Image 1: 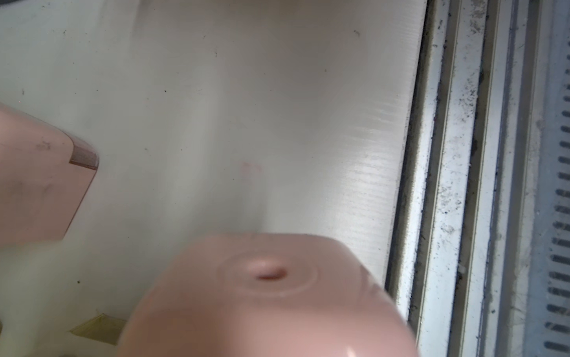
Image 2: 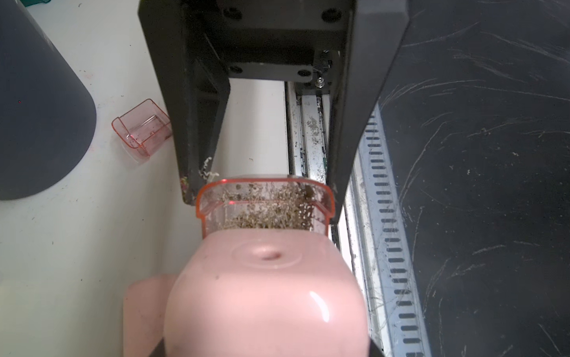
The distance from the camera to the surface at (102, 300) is 27 centimetres.
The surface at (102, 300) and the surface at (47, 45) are 27 centimetres apart.
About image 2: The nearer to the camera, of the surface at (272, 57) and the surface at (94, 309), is the surface at (272, 57).
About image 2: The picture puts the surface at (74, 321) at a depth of 26 centimetres.
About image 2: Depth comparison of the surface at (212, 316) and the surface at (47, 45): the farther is the surface at (47, 45).
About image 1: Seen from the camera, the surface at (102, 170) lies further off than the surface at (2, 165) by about 7 centimetres.
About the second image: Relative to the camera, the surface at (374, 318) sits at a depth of 29 centimetres.
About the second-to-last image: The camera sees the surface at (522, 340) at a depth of 19 centimetres.
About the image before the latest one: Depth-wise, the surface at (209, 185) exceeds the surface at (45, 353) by 8 centimetres.
